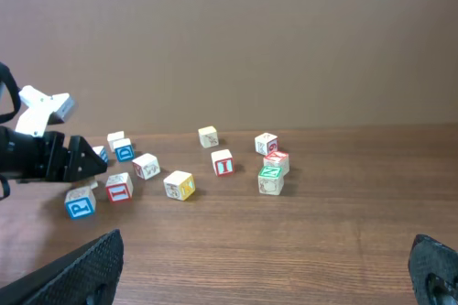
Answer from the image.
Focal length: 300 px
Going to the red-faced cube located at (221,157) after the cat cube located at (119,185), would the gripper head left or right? right
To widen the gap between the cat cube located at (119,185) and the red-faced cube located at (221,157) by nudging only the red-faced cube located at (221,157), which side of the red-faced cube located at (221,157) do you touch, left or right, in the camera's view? left
